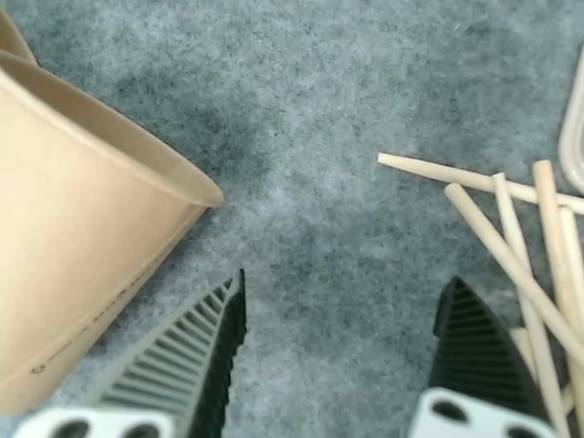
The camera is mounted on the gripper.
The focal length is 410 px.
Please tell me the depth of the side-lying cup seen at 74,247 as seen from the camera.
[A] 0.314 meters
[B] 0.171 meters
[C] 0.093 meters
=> C
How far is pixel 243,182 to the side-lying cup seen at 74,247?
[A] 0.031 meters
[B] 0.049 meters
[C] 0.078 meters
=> C
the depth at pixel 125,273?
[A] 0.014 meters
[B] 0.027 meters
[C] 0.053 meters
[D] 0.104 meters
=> D
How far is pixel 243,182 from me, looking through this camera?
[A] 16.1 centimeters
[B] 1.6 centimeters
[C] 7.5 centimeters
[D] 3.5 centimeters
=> A
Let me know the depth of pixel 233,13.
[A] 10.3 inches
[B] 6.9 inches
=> B
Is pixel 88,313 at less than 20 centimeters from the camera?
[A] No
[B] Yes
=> B
